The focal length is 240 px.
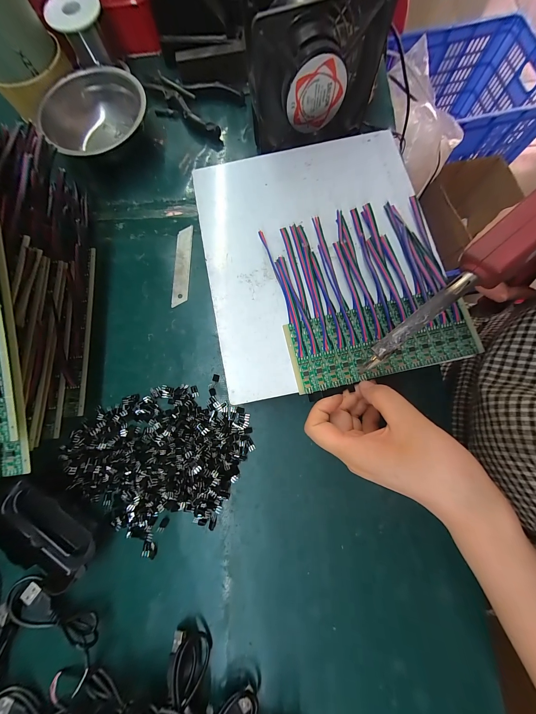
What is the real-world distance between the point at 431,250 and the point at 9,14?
0.485m

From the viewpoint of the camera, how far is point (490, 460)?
7.11 inches

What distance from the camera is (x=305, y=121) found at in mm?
257

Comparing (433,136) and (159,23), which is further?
(433,136)

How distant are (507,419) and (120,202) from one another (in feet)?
1.438

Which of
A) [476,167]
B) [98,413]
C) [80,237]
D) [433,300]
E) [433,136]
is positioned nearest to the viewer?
[433,300]

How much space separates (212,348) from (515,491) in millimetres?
270

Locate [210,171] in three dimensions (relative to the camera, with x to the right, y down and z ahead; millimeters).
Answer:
(-62, -202, 260)

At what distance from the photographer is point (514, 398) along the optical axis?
0.166 m

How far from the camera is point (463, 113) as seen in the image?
106.6 centimetres

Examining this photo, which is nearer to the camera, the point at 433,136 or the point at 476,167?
the point at 433,136

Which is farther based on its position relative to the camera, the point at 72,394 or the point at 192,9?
the point at 192,9

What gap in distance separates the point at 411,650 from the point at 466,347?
0.849ft

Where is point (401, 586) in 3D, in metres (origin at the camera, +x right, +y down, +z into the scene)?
(0.115, 0.198, 0.206)

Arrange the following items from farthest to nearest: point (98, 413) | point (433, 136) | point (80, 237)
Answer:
1. point (433, 136)
2. point (80, 237)
3. point (98, 413)

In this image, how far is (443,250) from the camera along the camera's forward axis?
81.2 cm

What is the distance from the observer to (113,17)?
0.296 meters

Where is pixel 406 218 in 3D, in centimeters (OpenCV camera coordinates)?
(13.8, -13.9, 23.9)

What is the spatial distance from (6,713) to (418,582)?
0.356 meters

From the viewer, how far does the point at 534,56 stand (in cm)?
79.3

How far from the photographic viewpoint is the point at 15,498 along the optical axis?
22.4 cm

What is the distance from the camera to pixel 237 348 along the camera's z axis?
8.71 inches

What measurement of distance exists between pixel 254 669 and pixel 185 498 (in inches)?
6.09
